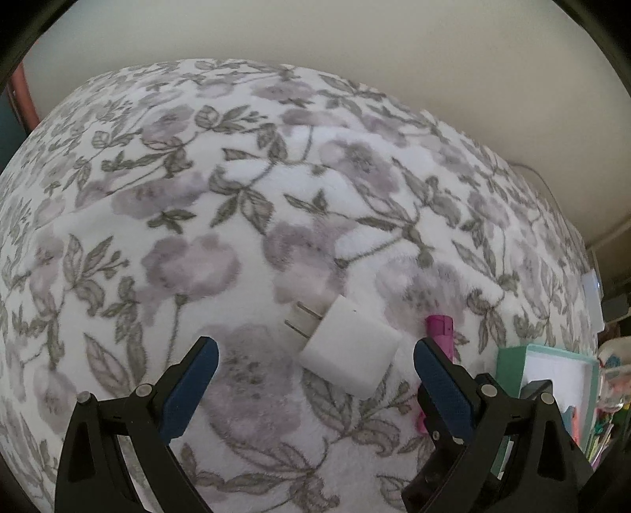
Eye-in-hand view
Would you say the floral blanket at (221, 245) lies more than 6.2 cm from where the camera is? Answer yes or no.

yes

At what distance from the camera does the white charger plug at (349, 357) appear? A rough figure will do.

approximately 11 cm

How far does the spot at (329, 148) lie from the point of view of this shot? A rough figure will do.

approximately 19 cm

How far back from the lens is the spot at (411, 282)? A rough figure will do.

approximately 16 cm

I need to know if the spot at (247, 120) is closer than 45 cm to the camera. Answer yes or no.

yes

